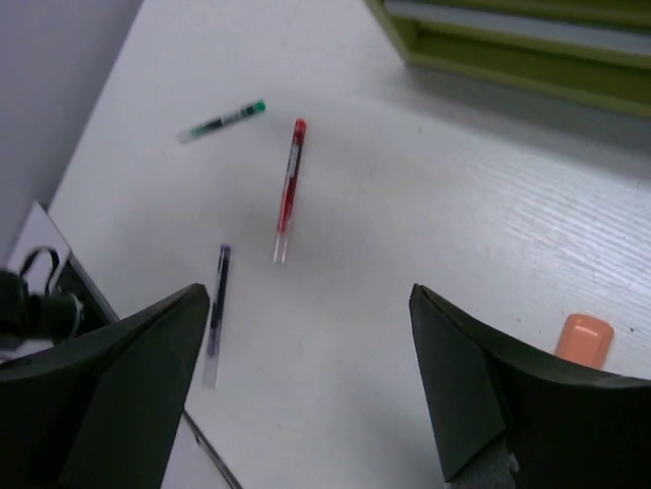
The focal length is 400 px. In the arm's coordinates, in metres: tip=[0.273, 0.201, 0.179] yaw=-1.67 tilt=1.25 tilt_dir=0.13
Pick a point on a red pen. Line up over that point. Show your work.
Red pen: at (299, 127)
Where the gripper would land: (446, 331)
Gap right in the picture ≈ -0.124 m
Gap up in the picture ≈ 0.199 m
Picture right, in the arm's axes = (cos(yaw), sin(yaw)) = (cos(-1.67), sin(-1.67)) = (-0.099, -0.995)
Picture up, in the arm's axes = (-sin(yaw), cos(yaw)) = (0.995, -0.099)
Move = gap right × picture right + gap up × picture up = -0.124 × (-0.099, -0.995) + 0.199 × (0.995, -0.099) = (0.210, 0.104) m
Goal = tip + move = (0.273, 0.201) + (0.210, 0.104) = (0.483, 0.305) m
Length of the move = √(0.210² + 0.104²) = 0.234 m
Lined up before moving (within 0.02 m)? 0.234 ≥ 0.02, so no
